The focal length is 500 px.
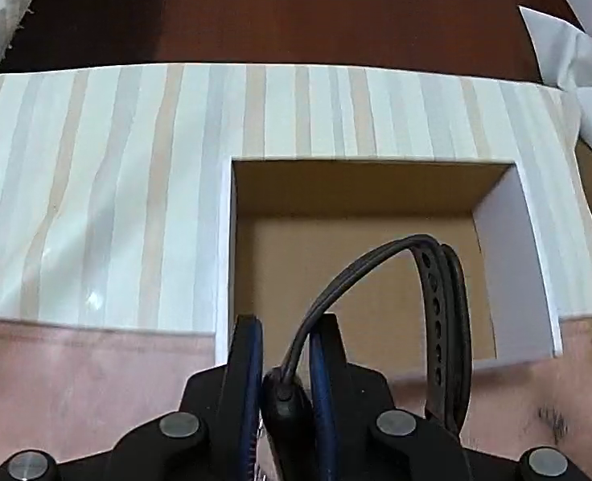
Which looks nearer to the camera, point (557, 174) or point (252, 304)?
point (252, 304)

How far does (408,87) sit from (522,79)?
2.581 ft

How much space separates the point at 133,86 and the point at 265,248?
17.2 centimetres

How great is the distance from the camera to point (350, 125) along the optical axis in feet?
1.200

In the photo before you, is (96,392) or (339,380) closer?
(339,380)

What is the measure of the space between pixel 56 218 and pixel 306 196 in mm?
171

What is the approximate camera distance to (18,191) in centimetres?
32.2

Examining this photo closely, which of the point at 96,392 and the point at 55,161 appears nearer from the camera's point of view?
the point at 96,392

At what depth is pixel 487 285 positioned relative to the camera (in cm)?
32.2

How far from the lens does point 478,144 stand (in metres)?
0.371

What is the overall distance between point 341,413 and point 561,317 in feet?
0.976

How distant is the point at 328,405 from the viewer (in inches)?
3.65

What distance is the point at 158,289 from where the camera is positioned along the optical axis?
30.8cm

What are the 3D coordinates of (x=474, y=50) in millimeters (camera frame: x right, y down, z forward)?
(411, -427, 1016)

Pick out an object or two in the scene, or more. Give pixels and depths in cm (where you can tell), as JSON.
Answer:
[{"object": "black perforated rubber strap bracelet", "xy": [441, 297]}, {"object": "pink suede mat", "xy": [21, 377], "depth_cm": 27.3}, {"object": "striped cream tablecloth", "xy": [86, 207], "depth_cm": 31.2}]

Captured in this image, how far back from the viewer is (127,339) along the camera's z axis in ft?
0.964

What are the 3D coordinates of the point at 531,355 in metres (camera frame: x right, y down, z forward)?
(0.127, 0.064, 0.241)

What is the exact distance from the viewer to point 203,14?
98.0cm
